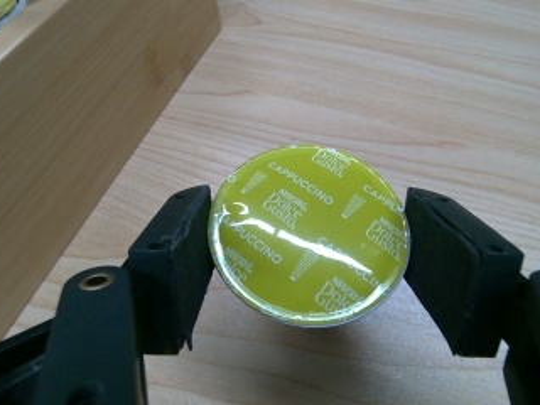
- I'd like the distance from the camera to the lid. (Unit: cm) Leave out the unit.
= 8.1
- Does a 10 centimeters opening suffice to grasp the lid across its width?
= Yes.
